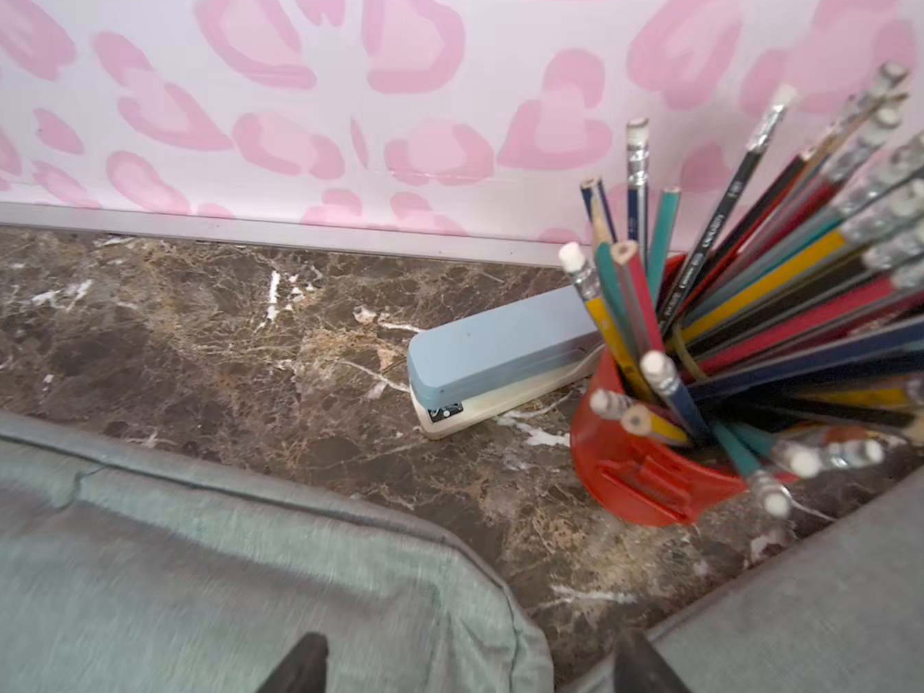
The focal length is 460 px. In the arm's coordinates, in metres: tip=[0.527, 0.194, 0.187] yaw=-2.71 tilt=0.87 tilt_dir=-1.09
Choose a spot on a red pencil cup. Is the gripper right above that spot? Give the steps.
Red pencil cup: pixel (634, 474)
Where the gripper would land: (484, 635)
Gap right in the image ≈ 0.064 m
Gap up in the image ≈ 0.058 m
Image right, in the arm's axes = (cos(yaw), sin(yaw)) = (cos(-2.71), sin(-2.71)) = (-0.908, -0.418)
Image up, in the arm's axes = (-sin(yaw), cos(yaw)) = (0.418, -0.908)
Move = gap right * image right + gap up * image up = 0.064 * (-0.908, -0.418) + 0.058 * (0.418, -0.908) = (-0.034, -0.079) m
Goal = tip + move = (0.527, 0.194) + (-0.034, -0.079) = (0.493, 0.115) m
Distance to move = sqrt((-0.034)^2 + (-0.079)^2) = 0.086 m
Lined up (within 0.02 m)? 0.086 >= 0.02, so no
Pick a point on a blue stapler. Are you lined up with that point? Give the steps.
Blue stapler: pixel (500, 358)
Where the gripper would land: (484, 635)
Gap right in the image ≈ 0.009 m
Gap up in the image ≈ 0.125 m
Image right, in the arm's axes = (cos(yaw), sin(yaw)) = (cos(-2.71), sin(-2.71)) = (-0.908, -0.418)
Image up, in the arm's axes = (-sin(yaw), cos(yaw)) = (0.418, -0.908)
Move = gap right * image right + gap up * image up = 0.009 * (-0.908, -0.418) + 0.125 * (0.418, -0.908) = (0.044, -0.117) m
Goal = tip + move = (0.527, 0.194) + (0.044, -0.117) = (0.571, 0.077) m
Distance to move = sqrt(0.044^2 + (-0.117)^2) = 0.125 m
Lined up (within 0.02 m)? 0.125 >= 0.02, so no
